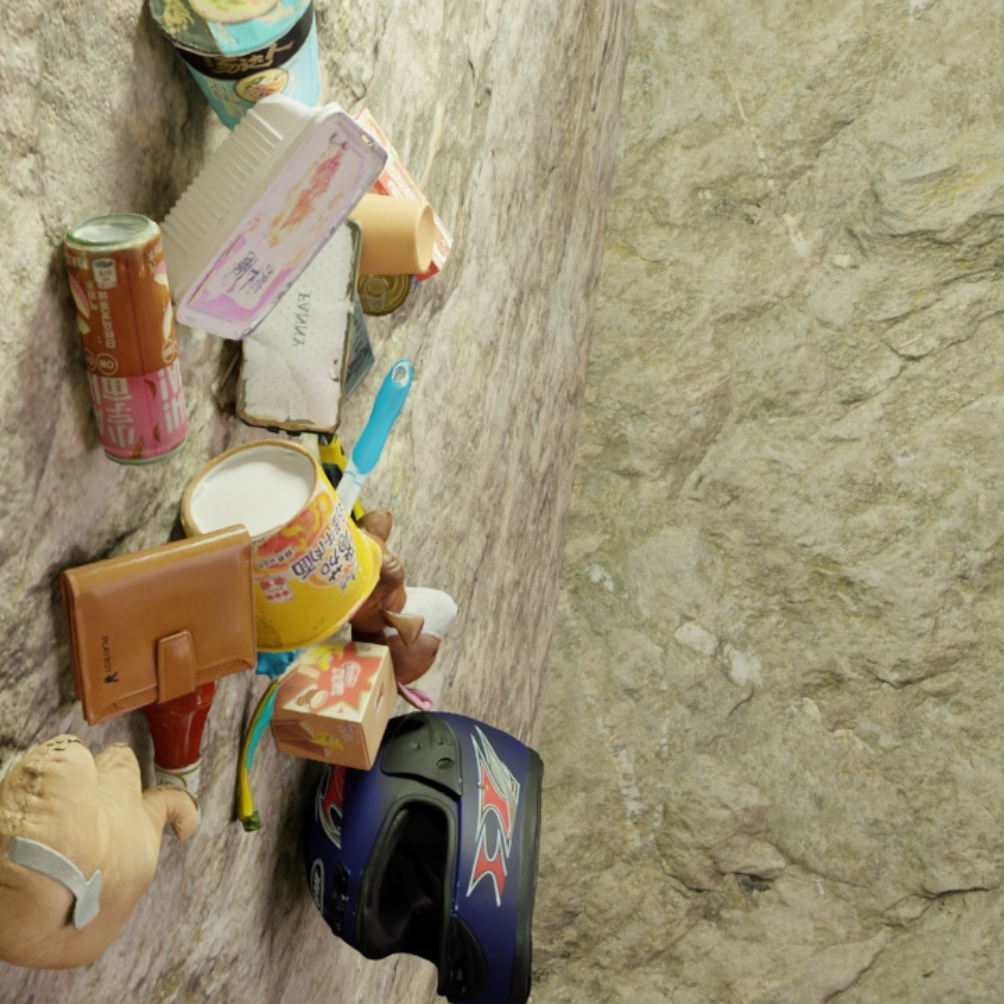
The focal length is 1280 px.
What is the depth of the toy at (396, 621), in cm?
127.0
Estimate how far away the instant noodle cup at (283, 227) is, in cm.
87.0
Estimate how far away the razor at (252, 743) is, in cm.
113.5
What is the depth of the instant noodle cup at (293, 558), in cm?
97.1
